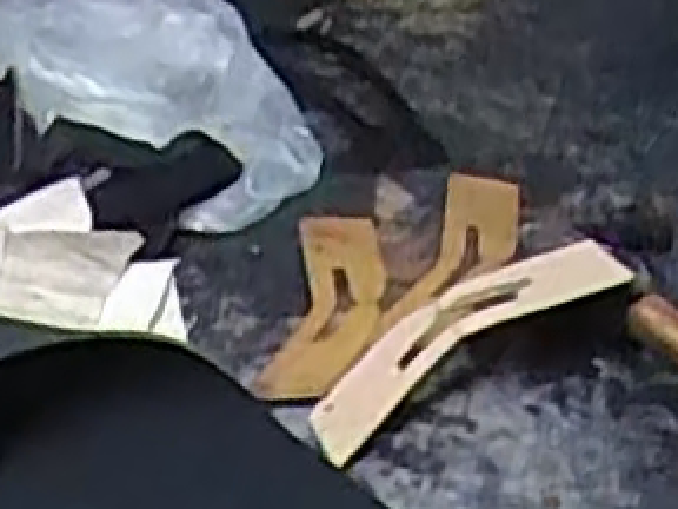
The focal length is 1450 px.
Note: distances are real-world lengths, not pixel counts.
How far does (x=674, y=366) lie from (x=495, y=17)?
1.121 ft

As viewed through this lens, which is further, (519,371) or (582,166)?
(582,166)

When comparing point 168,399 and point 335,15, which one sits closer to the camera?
point 168,399

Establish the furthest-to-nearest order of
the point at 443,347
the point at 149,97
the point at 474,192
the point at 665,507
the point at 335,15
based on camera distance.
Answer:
the point at 335,15 → the point at 149,97 → the point at 474,192 → the point at 443,347 → the point at 665,507

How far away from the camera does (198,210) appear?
0.729 meters

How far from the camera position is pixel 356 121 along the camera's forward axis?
0.793 meters

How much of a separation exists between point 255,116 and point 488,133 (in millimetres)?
124

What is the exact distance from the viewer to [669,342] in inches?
23.41

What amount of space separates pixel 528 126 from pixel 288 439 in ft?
0.875

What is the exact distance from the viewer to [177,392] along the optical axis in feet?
1.913

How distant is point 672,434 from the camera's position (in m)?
0.570

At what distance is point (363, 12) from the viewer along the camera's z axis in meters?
0.887

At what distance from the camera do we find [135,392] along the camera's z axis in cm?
57.4

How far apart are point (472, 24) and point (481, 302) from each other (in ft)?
1.010

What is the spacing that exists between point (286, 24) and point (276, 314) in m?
0.259

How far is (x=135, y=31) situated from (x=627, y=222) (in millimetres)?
320

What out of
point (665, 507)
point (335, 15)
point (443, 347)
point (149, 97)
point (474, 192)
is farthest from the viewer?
point (335, 15)

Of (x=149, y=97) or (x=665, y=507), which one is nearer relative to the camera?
(x=665, y=507)

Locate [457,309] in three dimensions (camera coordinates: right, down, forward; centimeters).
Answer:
(5.0, 2.3, 60.9)

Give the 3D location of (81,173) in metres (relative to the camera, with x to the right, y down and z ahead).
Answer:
(-0.126, -0.040, 0.733)

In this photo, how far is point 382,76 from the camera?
0.832 meters

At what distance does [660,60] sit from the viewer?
32.51 inches

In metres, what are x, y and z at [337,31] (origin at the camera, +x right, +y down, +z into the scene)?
(0.000, -0.132, 0.875)
